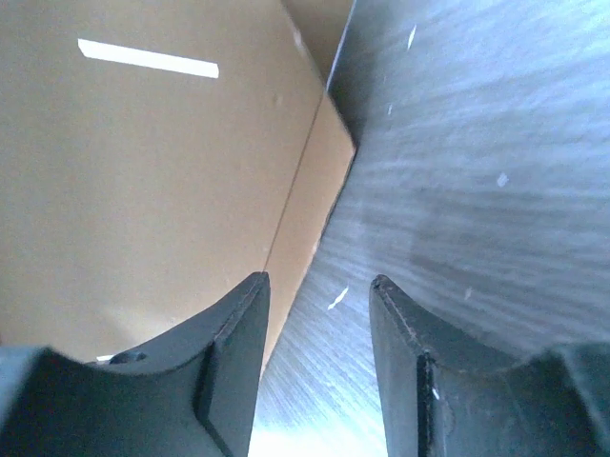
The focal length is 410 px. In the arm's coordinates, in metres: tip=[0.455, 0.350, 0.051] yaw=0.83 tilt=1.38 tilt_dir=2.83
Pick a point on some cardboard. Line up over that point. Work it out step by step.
Cardboard: pixel (123, 164)
Where the gripper would land: (395, 287)
Error right in the picture ≈ -0.095 m
Error up in the picture ≈ 0.070 m
Picture right, in the arm's axes = (cos(yaw), sin(yaw)) = (cos(0.83), sin(0.83)) = (0.675, 0.738)
Picture up, in the arm's axes = (-sin(yaw), cos(yaw)) = (-0.738, 0.675)
Move = error right · picture right + error up · picture up = -0.095 · (0.675, 0.738) + 0.070 · (-0.738, 0.675) = (-0.116, -0.023) m
New position = tip + move = (0.455, 0.350) + (-0.116, -0.023) = (0.339, 0.327) m
Length of the move = √((-0.116)² + (-0.023)²) = 0.118 m
Lined up already (within 0.02 m)? 0.118 ≥ 0.02, so no
